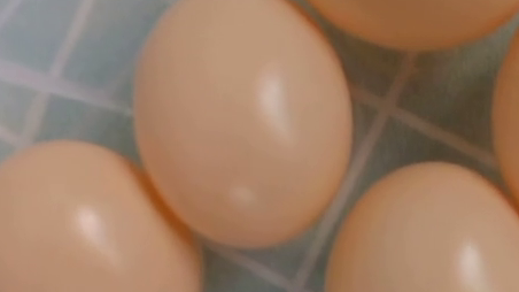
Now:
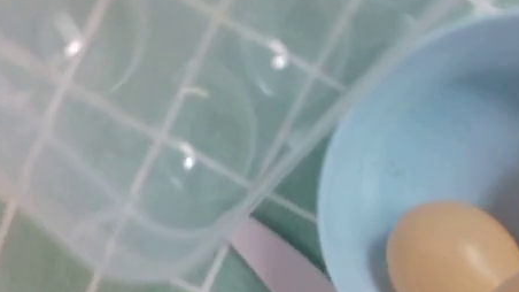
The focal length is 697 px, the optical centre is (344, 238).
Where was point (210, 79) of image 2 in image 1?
out of view
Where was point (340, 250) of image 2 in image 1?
out of view
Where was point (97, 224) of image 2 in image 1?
out of view
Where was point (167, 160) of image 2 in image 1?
out of view
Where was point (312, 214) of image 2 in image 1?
out of view
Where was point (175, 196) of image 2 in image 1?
out of view
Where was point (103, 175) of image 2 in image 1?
out of view
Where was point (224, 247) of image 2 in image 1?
out of view
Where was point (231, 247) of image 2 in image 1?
out of view
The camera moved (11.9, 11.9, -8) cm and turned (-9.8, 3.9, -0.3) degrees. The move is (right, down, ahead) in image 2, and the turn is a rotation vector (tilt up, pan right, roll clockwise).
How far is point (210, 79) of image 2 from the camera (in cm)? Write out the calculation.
Same point in image 1: out of view, so can't triangulate
Depth by eye ≈ 26.5 cm
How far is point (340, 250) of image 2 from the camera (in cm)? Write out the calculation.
Same point in image 1: out of view, so can't triangulate
Depth by eye ≈ 23.4 cm
